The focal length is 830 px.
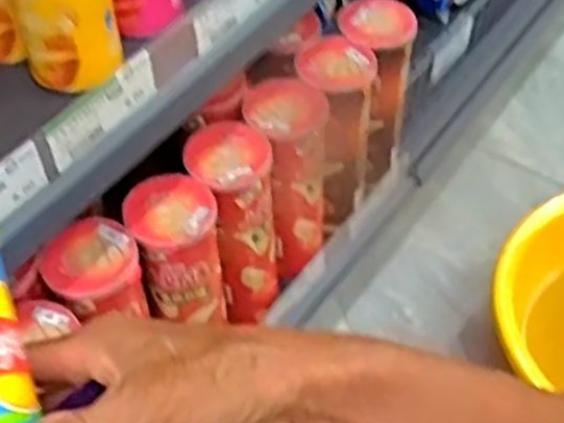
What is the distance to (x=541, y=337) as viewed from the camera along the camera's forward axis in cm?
102.0

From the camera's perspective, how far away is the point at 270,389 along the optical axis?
0.296m

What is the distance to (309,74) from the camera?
29.03 inches

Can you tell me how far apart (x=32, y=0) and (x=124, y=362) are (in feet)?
1.050

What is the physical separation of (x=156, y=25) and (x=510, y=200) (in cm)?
62.4

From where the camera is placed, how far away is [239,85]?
739 mm

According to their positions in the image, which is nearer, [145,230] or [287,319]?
[145,230]

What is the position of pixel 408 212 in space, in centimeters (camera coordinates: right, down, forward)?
(14.8, 0.1, 98.9)

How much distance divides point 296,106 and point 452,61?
315mm

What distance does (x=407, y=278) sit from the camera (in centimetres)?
99.4

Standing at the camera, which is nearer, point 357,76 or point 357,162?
point 357,76

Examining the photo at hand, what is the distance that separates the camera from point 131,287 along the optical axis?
0.608m

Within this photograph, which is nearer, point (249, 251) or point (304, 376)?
point (304, 376)

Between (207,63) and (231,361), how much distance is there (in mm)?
359

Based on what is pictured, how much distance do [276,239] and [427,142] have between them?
0.299m

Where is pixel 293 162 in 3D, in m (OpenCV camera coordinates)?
(0.010, -0.043, 0.720)

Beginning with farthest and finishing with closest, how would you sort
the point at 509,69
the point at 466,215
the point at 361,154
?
the point at 509,69 → the point at 466,215 → the point at 361,154

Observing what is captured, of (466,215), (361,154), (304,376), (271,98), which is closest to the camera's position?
(304,376)

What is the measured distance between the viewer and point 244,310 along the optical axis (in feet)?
2.541

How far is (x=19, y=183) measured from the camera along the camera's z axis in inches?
19.65

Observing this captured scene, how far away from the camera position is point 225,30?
616 mm

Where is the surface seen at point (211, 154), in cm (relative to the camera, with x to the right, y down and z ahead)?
(-5.8, -4.6, 68.0)

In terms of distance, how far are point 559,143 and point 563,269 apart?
20.6cm
